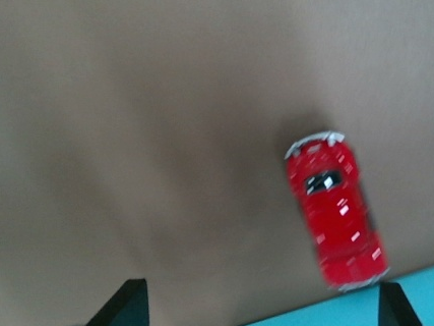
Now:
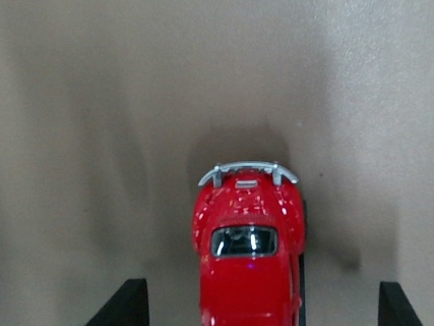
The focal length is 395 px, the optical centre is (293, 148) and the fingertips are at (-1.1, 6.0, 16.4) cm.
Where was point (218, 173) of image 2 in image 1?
[295, 148]
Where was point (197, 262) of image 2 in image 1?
[296, 206]
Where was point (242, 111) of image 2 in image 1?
[298, 106]
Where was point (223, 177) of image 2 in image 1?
[299, 149]
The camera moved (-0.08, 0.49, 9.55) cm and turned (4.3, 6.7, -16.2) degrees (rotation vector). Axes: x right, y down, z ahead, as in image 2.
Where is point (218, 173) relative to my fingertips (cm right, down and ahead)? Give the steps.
Same point in image 1: (295, 148)
Lens distortion: small
Without the rotation = (295, 148) rotated by (-4.3, -6.7, 16.2) degrees = (245, 171)
Shift in x = 245 − 218 = 27 px
Pixels from centre = 245 − 293 = -48 px
Depth = (focal length × move right − pixels from centre × move ahead) / shift = (395 × (-0.08) − (-48) × 9.55) / 27 = (-31.6 − (-458.4)) / 27 = 426.8 / 27 = 15.8 cm
Right of the camera = (x − centre x) × depth / focal length = (218 − 293) × 15.8 / 395 = -3.0 cm
Down from the camera = (y − centre y) × depth / focal length = (173 − 148) × 15.8 / 395 = 1.0 cm
Offset = (right, down, depth) − fingertips = (-3.0, 1.0, 15.8) − (-1.1, 6.0, 16.4) = (-1.9, -5.0, -0.6) cm
Between the fingers? no
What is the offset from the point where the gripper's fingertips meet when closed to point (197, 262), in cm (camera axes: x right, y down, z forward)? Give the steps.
Same point in image 1: (296, 206)
Lens distortion: small
Without the rotation = (296, 206) rotated by (-4.3, -6.7, 16.2) degrees = (229, 229)
Shift in y = 229 − 262 = -33 px
Pixels from centre = 229 − 148 = 81 px
Depth = (focal length × move down − pixels from centre × move ahead) / shift = (395 × 0.49 − 81 × 9.55) / (-33) = (193.55 − 773.55) / (-33) = -580 / (-33) = 17.6 cm
Right of the camera = (x − centre x) × depth / focal length = (197 − 293) × 17.6 / 395 = -4.3 cm
Down from the camera = (y − centre y) × depth / focal length = (262 − 148) × 17.6 / 395 = 5.1 cm
Offset = (right, down, depth) − fingertips = (-4.3, 5.1, 17.6) − (-1.1, 6.0, 16.4) = (-3.2, -0.9, 1.2) cm
Between the fingers? maybe
